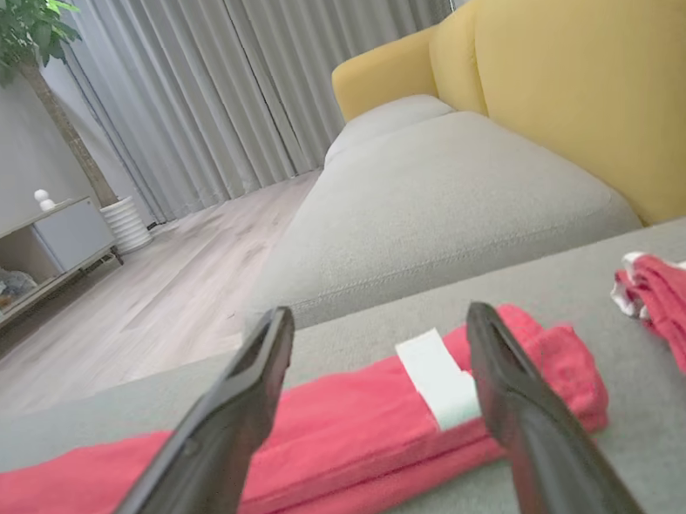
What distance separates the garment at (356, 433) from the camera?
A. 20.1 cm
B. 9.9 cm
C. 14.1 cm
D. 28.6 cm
A
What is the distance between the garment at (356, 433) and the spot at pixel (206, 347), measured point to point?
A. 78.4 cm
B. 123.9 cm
B
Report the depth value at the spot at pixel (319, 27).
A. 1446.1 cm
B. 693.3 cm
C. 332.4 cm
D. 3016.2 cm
C
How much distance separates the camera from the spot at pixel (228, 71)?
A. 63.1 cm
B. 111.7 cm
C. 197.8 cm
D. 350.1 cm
D
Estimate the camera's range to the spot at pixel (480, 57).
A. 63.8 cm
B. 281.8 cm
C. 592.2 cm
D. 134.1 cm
D
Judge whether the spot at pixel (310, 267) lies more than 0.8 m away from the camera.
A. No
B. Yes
A
